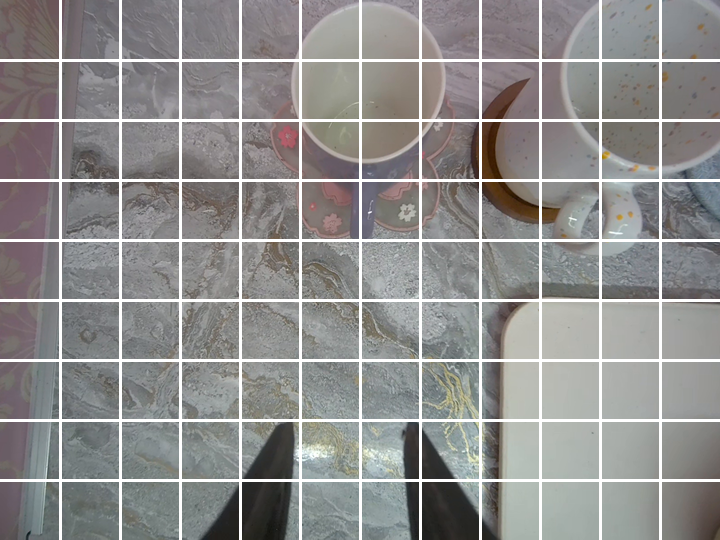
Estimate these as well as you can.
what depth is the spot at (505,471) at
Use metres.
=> 0.241 m
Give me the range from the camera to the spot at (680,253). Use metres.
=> 0.251 m
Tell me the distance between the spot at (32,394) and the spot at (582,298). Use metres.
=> 0.519 m
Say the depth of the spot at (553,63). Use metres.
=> 0.161 m
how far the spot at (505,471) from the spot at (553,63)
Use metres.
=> 0.260 m
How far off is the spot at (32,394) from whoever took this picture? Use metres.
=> 0.297 m
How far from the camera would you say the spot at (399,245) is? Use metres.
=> 0.255 m
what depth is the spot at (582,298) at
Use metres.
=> 0.243 m
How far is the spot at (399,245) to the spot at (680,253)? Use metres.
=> 0.223 m
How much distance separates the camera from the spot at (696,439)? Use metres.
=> 0.243 m
